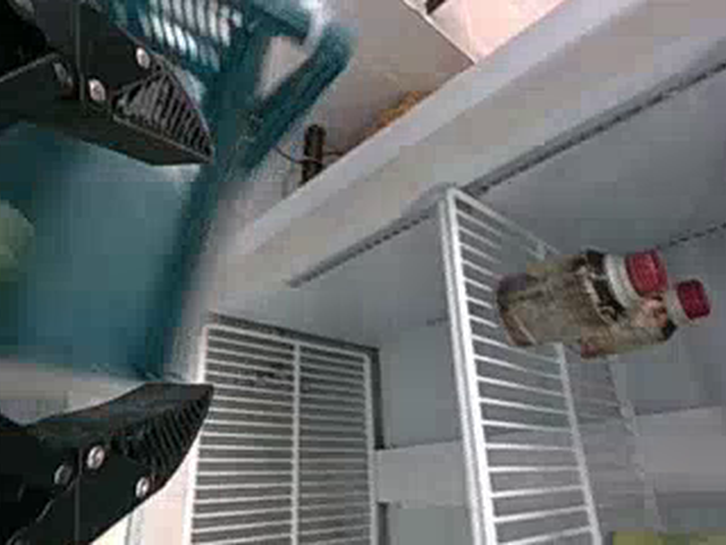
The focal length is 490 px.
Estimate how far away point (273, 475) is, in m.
0.730
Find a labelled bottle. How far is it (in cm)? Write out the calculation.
Position in the image: (575, 294)
Opposite edges: (500, 315), (665, 274)
Apparent size = sqrt((665 - 500)^2 + (315 - 274)^2) = 170 px
True size: about 12.8 cm
Distance = focal length * true size / apparent size = 490 * 12.8 / 170 = 36.9 cm
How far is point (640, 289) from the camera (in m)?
0.369
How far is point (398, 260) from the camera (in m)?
0.603
